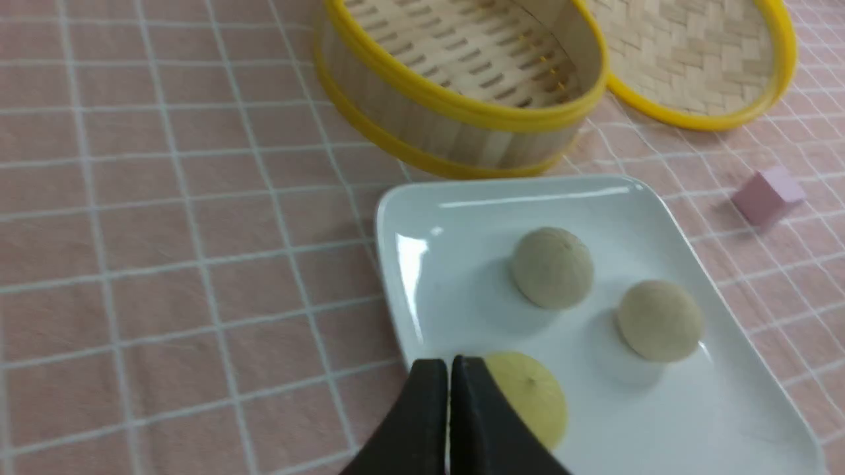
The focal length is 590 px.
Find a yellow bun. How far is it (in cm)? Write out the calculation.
Location: (532, 396)
Opposite edges: (503, 352), (564, 434)
Apparent span = √((564 - 503)² + (434 - 352)²) = 102 px
Actual span ≈ 5.0 cm
Distance from the camera = focal length × actual span / apparent span = 590 × 5.0 / 102 = 28.9 cm
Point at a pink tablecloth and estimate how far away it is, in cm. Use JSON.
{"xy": [164, 231], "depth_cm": 34.0}
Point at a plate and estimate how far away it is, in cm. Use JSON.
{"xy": [409, 217], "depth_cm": 37.6}
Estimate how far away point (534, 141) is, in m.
0.412
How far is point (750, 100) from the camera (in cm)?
56.1
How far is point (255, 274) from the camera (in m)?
0.342
